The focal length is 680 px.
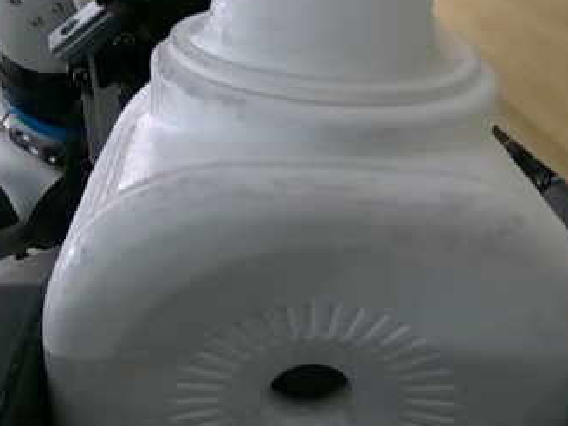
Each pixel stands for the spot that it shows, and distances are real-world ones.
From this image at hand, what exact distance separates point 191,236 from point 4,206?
0.959 ft

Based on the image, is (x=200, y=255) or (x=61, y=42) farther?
(x=61, y=42)

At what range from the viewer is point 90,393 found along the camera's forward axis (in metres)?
0.068

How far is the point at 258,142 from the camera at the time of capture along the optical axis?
0.064 metres

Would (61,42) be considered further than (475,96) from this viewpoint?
Yes

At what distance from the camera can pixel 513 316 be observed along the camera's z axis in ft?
0.217

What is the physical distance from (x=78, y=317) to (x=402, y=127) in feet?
0.116

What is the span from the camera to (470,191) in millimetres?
62

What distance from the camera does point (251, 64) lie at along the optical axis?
0.067 meters

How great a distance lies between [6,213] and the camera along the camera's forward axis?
0.323m

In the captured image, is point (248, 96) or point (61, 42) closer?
point (248, 96)

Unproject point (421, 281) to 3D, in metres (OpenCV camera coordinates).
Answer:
(0.013, 0.006, 0.065)

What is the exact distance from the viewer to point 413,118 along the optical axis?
6.4 cm

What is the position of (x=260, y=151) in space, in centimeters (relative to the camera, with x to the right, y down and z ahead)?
(-0.2, -0.6, 6.4)

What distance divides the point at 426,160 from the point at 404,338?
0.018 meters

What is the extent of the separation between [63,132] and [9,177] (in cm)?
3.7

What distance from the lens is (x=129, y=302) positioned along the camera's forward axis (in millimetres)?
63

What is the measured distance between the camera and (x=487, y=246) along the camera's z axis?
6.3cm

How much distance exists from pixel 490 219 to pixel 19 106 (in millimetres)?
292

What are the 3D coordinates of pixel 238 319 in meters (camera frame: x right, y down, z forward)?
(-0.004, 0.010, 0.066)

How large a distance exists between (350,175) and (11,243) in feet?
0.994
